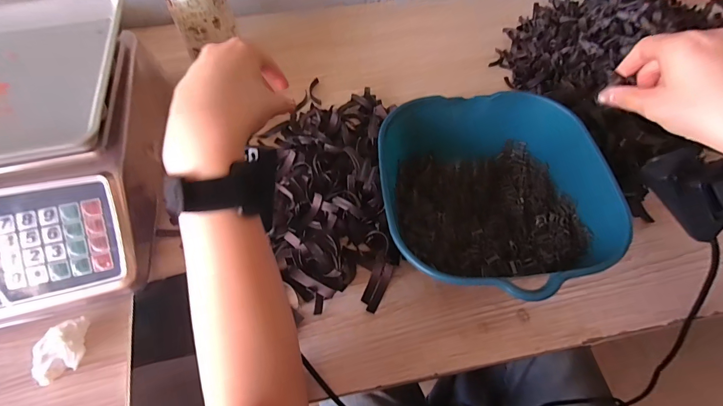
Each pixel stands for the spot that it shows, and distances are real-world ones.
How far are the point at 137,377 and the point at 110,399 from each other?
0.089 feet

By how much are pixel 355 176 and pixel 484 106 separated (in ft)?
0.537

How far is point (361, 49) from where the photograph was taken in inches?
27.47

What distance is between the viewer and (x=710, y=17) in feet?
1.803

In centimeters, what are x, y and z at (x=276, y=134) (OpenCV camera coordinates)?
(-10.9, -8.8, 46.3)

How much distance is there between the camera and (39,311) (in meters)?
0.347

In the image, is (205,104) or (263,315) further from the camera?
(263,315)

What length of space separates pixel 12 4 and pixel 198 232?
0.579 m

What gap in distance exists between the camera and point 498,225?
0.356 metres

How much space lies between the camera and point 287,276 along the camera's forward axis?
356 millimetres

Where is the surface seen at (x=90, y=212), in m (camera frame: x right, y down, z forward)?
(-0.257, 0.009, 0.342)

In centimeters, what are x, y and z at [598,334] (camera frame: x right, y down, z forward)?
(22.6, 12.5, 33.7)

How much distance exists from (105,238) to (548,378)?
22.01 inches

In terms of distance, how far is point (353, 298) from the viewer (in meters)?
0.359

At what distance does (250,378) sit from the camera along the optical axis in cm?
23.7

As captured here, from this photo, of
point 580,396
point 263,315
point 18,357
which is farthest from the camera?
point 580,396

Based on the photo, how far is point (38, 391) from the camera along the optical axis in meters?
0.325

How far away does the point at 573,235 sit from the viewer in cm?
34.2

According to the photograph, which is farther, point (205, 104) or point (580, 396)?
point (580, 396)

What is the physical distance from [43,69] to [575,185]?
762 mm

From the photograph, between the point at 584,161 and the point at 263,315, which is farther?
the point at 584,161

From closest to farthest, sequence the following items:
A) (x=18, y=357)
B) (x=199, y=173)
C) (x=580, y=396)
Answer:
(x=199, y=173)
(x=18, y=357)
(x=580, y=396)

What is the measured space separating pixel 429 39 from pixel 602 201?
17.96 inches
